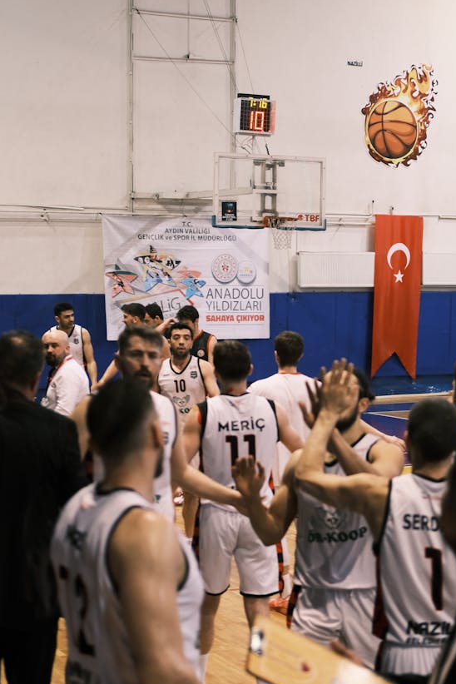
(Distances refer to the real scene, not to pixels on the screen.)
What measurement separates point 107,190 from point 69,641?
15.2 metres

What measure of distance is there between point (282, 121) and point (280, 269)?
2.65m

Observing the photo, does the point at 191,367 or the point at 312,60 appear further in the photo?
the point at 312,60

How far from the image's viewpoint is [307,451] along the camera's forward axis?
3.84 metres

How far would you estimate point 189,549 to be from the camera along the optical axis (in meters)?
2.71

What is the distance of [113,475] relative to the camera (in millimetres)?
2758

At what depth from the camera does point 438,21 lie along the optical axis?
67.2ft

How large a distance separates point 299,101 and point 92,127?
13.1 feet

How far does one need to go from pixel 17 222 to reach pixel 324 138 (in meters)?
6.01

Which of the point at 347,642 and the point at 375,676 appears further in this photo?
the point at 347,642

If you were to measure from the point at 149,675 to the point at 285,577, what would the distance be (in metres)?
6.16

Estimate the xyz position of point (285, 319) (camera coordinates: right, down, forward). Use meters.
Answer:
(1.05, -0.40, 19.16)

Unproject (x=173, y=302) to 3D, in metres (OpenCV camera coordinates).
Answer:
(-0.93, -0.67, 17.94)

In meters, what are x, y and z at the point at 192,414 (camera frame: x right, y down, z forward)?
(-0.21, 0.44, 6.34)

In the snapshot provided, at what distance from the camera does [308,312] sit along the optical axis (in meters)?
19.4

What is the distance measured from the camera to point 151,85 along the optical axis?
17.9 m

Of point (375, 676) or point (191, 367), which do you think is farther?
point (191, 367)

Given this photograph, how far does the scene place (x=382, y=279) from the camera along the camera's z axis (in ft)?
65.0

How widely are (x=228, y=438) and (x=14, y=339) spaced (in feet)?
7.64

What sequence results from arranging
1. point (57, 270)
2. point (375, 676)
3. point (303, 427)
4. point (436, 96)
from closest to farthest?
1. point (375, 676)
2. point (303, 427)
3. point (57, 270)
4. point (436, 96)

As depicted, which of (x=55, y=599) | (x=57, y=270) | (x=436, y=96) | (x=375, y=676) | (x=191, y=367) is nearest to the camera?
(x=375, y=676)

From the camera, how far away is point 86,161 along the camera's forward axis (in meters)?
17.4

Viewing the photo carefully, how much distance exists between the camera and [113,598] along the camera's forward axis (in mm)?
2599
